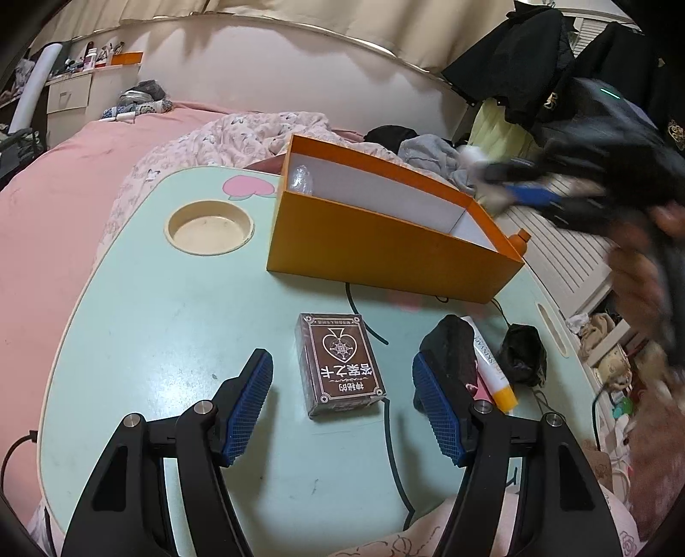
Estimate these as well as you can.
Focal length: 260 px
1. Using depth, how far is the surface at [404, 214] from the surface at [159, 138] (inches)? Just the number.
35.6
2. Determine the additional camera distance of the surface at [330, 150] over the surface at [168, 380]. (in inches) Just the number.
5.1
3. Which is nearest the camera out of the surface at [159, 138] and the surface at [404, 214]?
surface at [404, 214]
